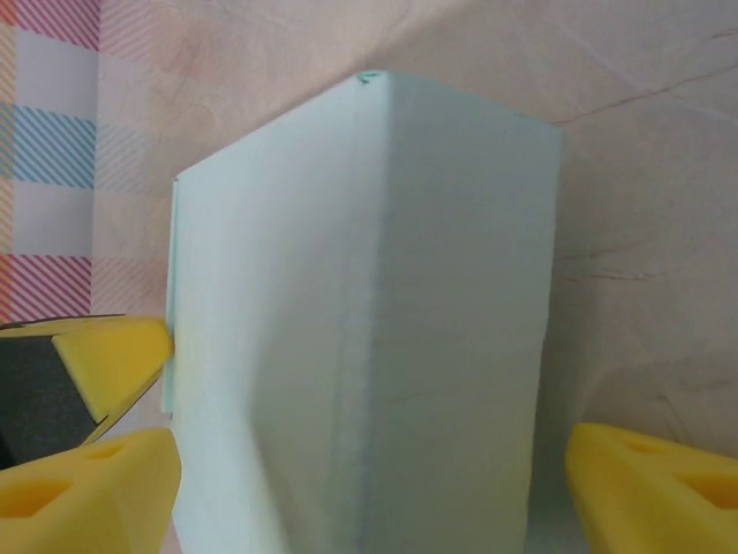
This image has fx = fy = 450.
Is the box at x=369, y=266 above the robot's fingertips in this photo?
Yes.

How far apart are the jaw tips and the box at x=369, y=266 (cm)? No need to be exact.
5 cm.

